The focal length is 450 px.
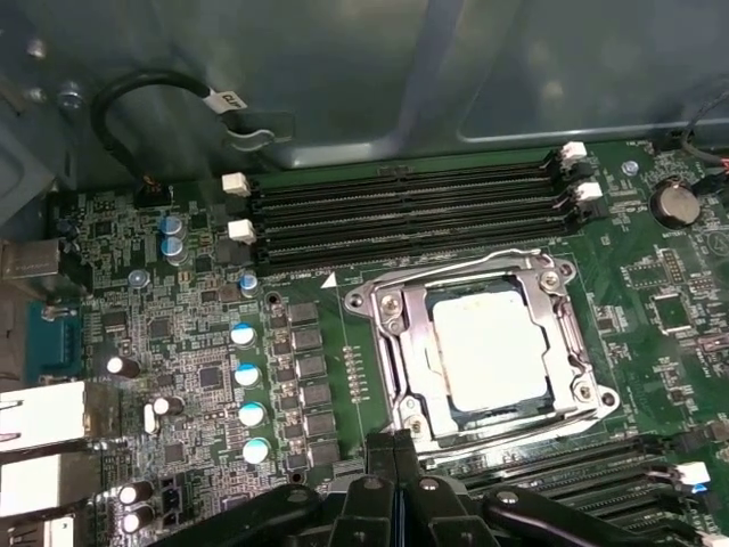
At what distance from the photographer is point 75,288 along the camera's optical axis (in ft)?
0.53

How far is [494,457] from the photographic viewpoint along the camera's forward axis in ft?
0.55

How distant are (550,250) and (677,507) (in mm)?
108

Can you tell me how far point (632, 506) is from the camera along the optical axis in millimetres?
166

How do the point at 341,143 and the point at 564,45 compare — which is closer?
the point at 564,45

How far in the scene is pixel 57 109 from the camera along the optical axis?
136 millimetres

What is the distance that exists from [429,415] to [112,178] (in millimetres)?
153

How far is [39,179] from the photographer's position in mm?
129

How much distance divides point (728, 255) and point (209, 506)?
0.822 feet

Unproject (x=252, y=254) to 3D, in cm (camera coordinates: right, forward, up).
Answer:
(-4.1, 16.7, 0.9)

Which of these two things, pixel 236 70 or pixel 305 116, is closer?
pixel 236 70

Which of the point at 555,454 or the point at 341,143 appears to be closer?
the point at 555,454

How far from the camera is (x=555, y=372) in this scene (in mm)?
176

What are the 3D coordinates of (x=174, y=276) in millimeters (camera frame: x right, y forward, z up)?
(-73, 176, 1)

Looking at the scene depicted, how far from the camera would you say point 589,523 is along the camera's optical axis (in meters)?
0.10

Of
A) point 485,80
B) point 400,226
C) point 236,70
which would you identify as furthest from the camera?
point 400,226

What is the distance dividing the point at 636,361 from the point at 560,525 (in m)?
0.12

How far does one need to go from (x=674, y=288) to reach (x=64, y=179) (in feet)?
0.81

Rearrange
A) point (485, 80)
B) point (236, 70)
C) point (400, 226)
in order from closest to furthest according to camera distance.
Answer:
point (236, 70) < point (485, 80) < point (400, 226)

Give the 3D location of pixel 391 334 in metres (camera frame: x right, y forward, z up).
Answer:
(0.011, 0.175, -0.022)

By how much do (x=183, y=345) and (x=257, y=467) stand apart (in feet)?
0.17

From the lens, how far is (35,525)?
0.432ft

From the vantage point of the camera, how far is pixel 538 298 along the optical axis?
18.5cm
